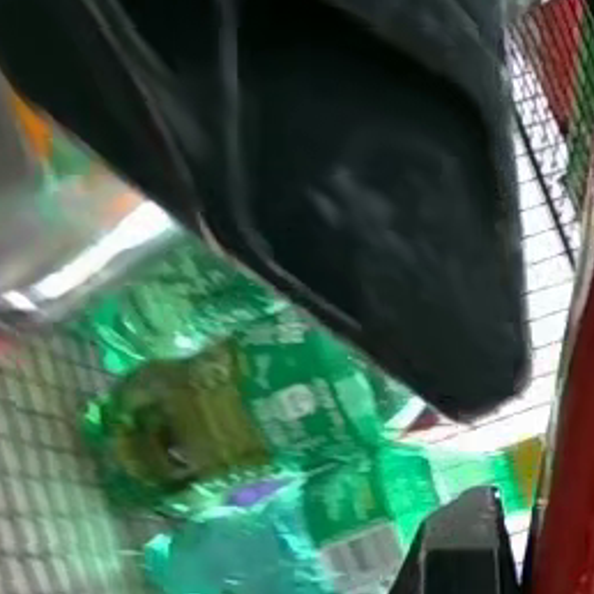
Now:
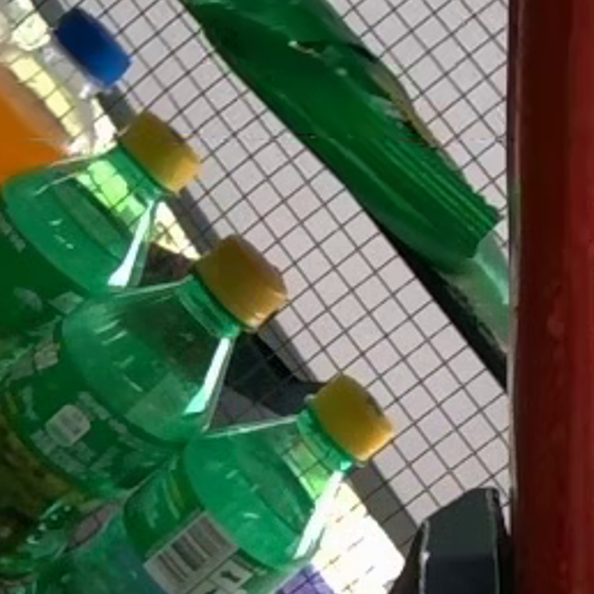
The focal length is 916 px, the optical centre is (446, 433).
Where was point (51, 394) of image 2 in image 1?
[287, 369]
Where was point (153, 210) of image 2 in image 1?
hidden
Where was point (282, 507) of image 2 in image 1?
hidden
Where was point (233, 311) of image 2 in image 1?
hidden
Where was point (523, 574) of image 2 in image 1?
on the gripper
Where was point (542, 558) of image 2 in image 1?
on the gripper
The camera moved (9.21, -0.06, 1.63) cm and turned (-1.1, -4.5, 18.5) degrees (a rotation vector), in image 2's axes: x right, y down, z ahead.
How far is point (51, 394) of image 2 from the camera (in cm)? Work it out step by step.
In image 1: (287, 369)
Lens distortion: small
Without the rotation = (287, 369) rotated by (1.1, 4.5, -18.5) degrees = (344, 394)
Disparity in x = 344 - 51 = 293 px
Pixels from centre = 344 - 446 = -102 px
Depth = (focal length * move right - pixels from centre * move ahead) / disparity = (916 * 9.21 - (-102) * 1.63) / 293 = (8436.36 - (-166.26)) / 293 = 8602.62 / 293 = 29.4 cm
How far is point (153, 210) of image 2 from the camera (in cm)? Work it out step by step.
In image 1: hidden, so can't triangulate
Estimated depth: about 34.3 cm
